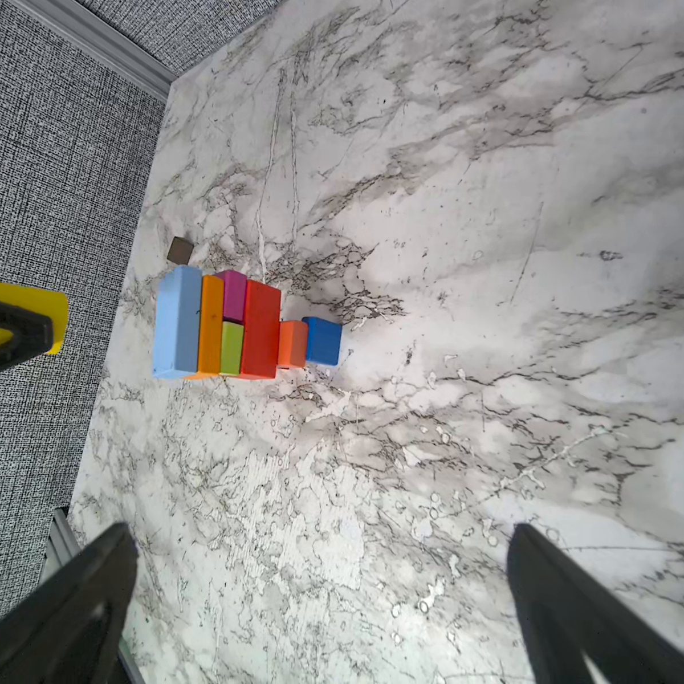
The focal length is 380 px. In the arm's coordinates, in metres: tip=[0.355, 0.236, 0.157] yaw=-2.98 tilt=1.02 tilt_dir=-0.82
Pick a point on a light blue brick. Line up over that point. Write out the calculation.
Light blue brick: at (177, 323)
Going straight down, the gripper lands at: (507, 503)
Gap right in the picture ≈ -0.128 m
Gap up in the picture ≈ 0.091 m
Picture right, in the arm's axes = (cos(yaw), sin(yaw)) = (cos(-2.98), sin(-2.98)) = (-0.987, -0.161)
Picture up, in the arm's axes = (-sin(yaw), cos(yaw)) = (0.161, -0.987)
Move = gap right × picture right + gap up × picture up = -0.128 × (-0.987, -0.161) + 0.091 × (0.161, -0.987) = (0.141, -0.069) m
Target = tip + move = (0.355, 0.236) + (0.141, -0.069) = (0.496, 0.167) m
Distance to move = √(0.141² + (-0.069)²) = 0.157 m
Lined up before the move (within 0.02 m)? 0.157 ≥ 0.02, so no
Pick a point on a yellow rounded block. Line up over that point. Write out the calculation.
Yellow rounded block: at (37, 297)
Going straight down, the gripper lands at: (507, 503)
Gap right in the picture ≈ -0.144 m
Gap up in the picture ≈ 0.091 m
Picture right, in the arm's axes = (cos(yaw), sin(yaw)) = (cos(-2.98), sin(-2.98)) = (-0.987, -0.161)
Picture up, in the arm's axes = (-sin(yaw), cos(yaw)) = (0.161, -0.987)
Move = gap right × picture right + gap up × picture up = -0.144 × (-0.987, -0.161) + 0.091 × (0.161, -0.987) = (0.157, -0.067) m
Target = tip + move = (0.355, 0.236) + (0.157, -0.067) = (0.512, 0.169) m
Distance to move = √(0.157² + (-0.067)²) = 0.171 m
Lined up before the move (within 0.02 m)? 0.171 ≥ 0.02, so no
